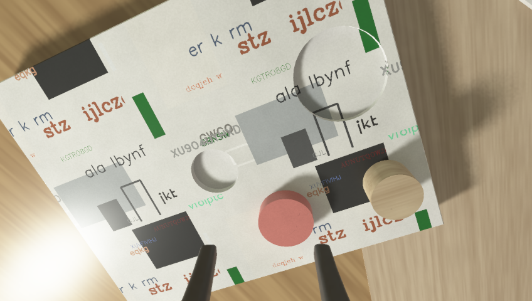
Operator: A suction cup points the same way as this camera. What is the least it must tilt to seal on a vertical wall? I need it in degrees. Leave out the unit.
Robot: 69
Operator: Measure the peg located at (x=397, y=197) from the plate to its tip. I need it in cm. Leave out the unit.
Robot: 2
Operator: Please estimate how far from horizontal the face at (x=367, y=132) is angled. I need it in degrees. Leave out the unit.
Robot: 0
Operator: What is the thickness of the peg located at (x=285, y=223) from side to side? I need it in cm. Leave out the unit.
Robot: 3
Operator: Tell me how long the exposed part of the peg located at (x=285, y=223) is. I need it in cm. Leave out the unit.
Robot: 1
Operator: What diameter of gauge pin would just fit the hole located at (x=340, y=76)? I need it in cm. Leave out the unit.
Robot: 4
